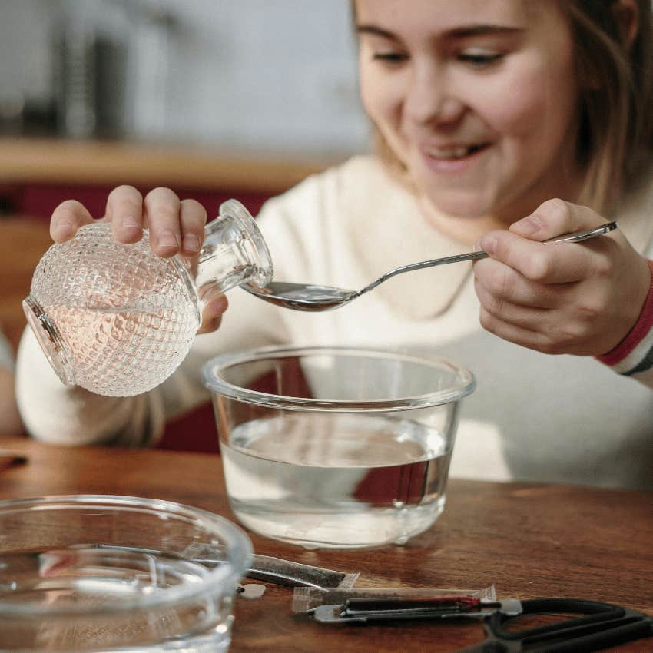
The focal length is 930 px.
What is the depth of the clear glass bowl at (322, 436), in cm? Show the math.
Edges: (204, 381), (474, 381)
True size ≈ 19.1 cm
Size in the image = 474 - 204 = 270 px
Depth = focal length · true size / size in the image = 930 · 19.1 / 270 = 65.8 cm
